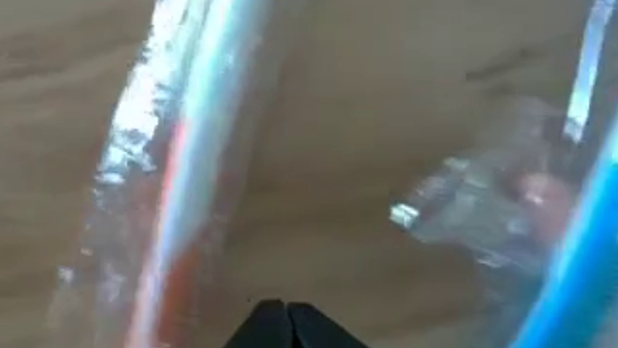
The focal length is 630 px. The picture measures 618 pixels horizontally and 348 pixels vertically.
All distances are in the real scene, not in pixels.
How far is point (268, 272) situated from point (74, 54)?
0.049m

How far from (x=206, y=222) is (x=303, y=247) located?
0.057 feet

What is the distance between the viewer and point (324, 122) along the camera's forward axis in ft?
0.348

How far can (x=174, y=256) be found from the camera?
105mm

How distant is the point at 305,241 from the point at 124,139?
0.035 meters

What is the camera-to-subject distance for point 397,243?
0.112m

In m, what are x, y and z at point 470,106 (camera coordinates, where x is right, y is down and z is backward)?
(0.027, -0.011, -0.110)

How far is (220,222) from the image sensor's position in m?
0.105

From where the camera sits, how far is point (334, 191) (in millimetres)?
108

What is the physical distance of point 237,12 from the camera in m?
0.101

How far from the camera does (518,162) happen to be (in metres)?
0.112

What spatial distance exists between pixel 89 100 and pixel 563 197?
0.268 feet

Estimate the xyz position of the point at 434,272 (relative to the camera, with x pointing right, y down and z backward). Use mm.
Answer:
(22, 18, -114)

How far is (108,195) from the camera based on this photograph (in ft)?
0.332
